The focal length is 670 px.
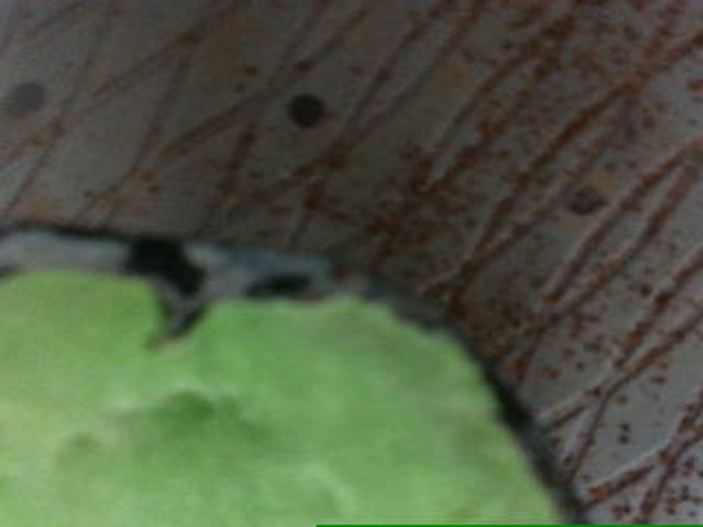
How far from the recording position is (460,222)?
0.074m

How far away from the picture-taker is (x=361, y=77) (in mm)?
74

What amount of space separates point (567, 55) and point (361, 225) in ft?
0.095

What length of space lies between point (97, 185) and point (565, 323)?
0.177 ft

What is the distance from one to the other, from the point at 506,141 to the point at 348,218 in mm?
19

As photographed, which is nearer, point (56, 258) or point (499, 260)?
point (56, 258)

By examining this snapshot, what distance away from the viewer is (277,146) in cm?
7.5

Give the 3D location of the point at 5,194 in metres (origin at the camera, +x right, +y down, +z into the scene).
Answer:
(-0.040, -0.008, 0.075)

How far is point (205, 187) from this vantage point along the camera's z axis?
7.5 centimetres

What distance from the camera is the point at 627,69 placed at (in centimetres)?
7.3

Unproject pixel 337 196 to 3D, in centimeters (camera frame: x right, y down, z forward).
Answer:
(-0.3, -0.7, 7.5)

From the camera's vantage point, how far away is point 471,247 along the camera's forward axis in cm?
7.4

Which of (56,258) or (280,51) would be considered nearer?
(56,258)

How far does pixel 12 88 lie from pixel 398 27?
4.3 cm

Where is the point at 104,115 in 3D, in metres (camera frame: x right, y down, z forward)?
(-0.029, -0.016, 0.075)

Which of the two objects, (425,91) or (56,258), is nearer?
(56,258)

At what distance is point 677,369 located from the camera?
74 millimetres

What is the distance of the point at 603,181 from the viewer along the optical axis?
0.242ft

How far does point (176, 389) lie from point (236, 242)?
3.7 centimetres

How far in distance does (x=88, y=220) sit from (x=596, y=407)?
0.196 ft

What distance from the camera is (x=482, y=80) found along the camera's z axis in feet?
0.242
